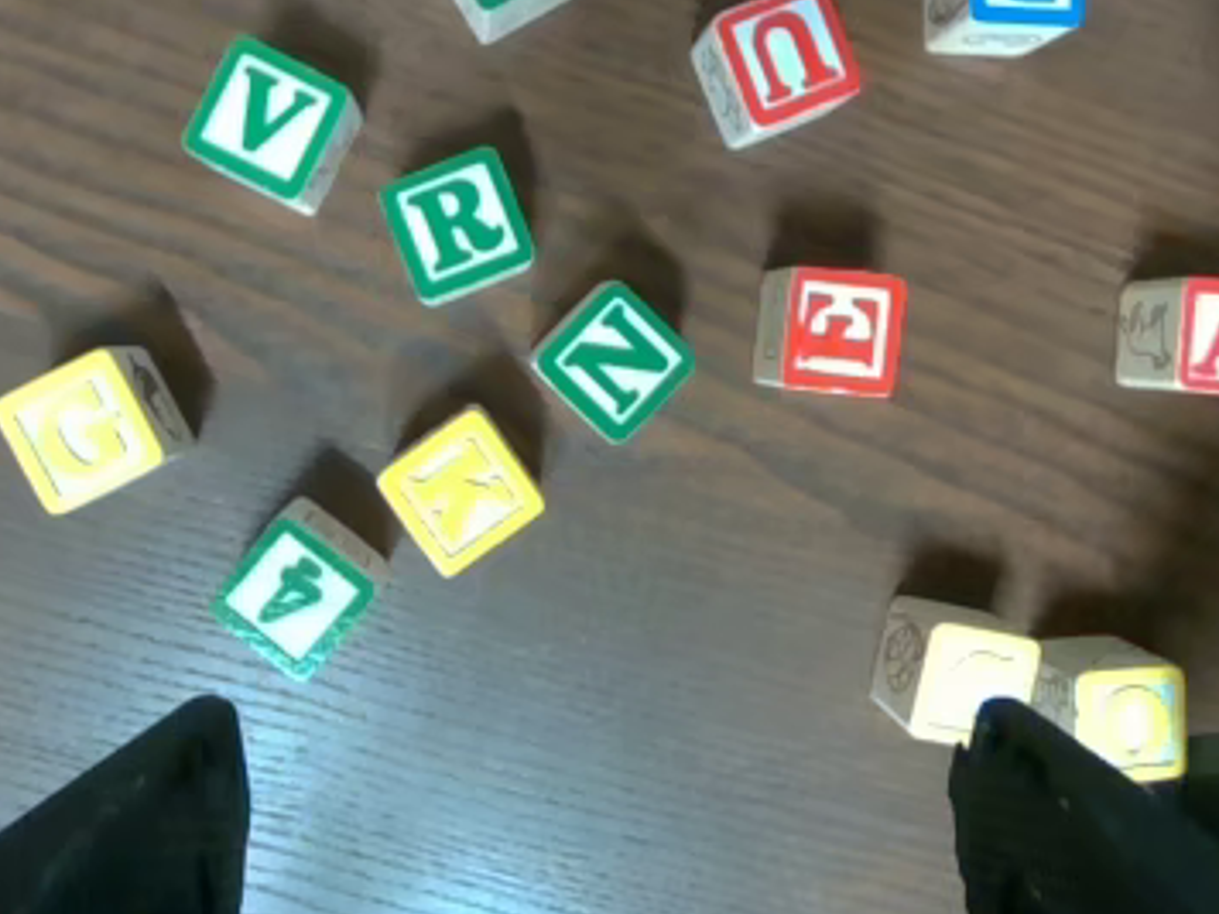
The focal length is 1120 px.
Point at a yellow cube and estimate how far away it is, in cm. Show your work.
Location: (460, 491)
Edges: (422, 439), (498, 544)
Size in pixels = sqrt((498 - 422)^2 + (544 - 439)^2) = 130 px
Physical size: about 3.1 cm
Depth = focal length * physical size / size in pixels = 1120 * 3.1 / 130 = 26.7 cm
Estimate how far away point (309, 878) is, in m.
0.296
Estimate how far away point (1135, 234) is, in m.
0.315
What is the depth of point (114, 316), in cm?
28.7
